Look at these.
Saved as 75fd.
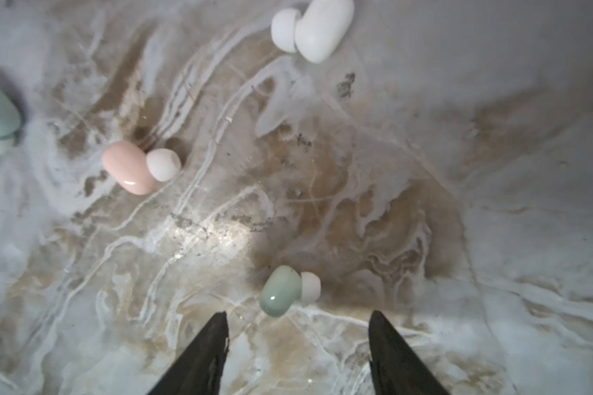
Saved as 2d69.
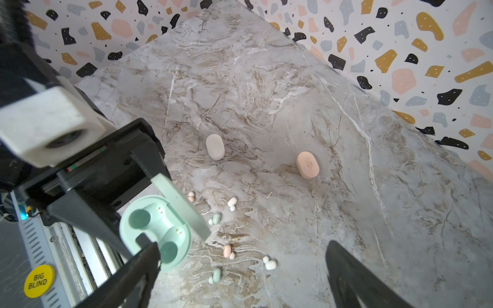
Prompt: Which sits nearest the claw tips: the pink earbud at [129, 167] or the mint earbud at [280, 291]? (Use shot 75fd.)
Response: It's the mint earbud.

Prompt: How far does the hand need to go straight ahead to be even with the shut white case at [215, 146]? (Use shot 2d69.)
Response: 31.2 cm forward.

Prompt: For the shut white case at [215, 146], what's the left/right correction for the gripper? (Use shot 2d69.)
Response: Should be 6.1 cm to the left.

